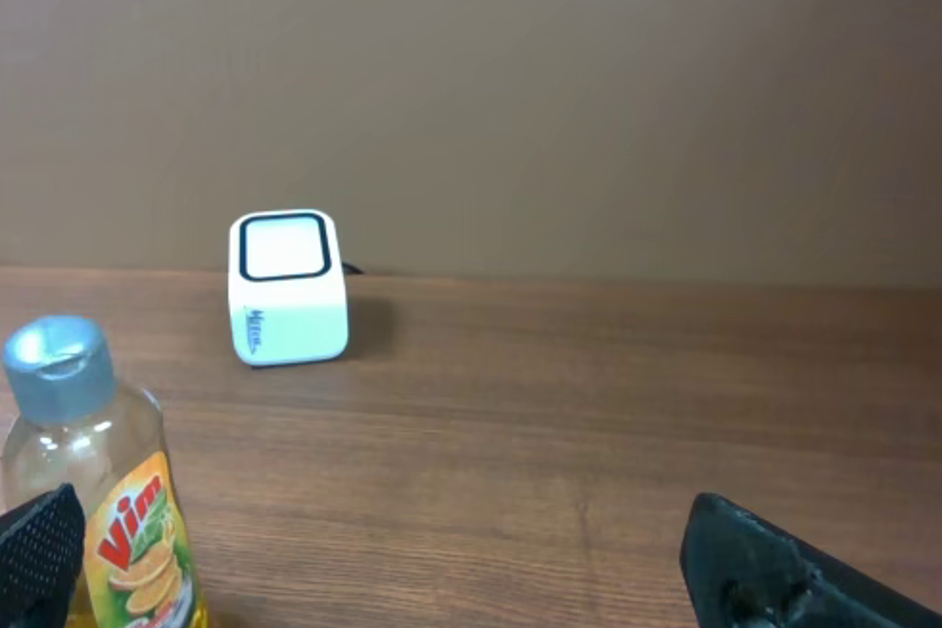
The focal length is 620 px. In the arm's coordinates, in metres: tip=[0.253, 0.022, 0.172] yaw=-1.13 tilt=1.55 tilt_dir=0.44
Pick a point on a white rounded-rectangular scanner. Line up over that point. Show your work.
White rounded-rectangular scanner: pixel (284, 264)
Spot straight below the gripper: below the picture
Gap right in the picture ≈ -0.082 m
Gap up in the picture ≈ 0.390 m
Picture right, in the arm's axes = (cos(yaw), sin(yaw)) = (cos(-1.13), sin(-1.13)) = (0.427, -0.904)
Picture up, in the arm's axes = (-sin(yaw), cos(yaw)) = (0.904, 0.427)
Move = gap right × picture right + gap up × picture up = -0.082 × (0.427, -0.904) + 0.390 × (0.904, 0.427) = (0.318, 0.241) m
New position = tip + move = (0.253, 0.022) + (0.318, 0.241) = (0.571, 0.263) m
Length of the move = √(0.318² + 0.241²) = 0.399 m
Lined up already (within 0.02 m)? 0.399 ≥ 0.02, so no
